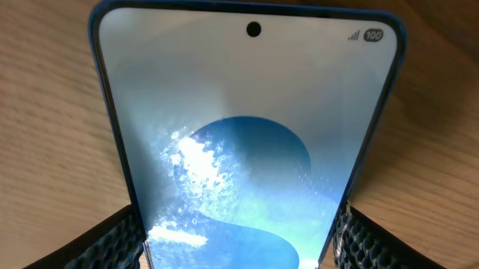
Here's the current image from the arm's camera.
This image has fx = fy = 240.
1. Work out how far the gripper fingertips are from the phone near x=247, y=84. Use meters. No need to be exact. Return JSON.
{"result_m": 0.06}
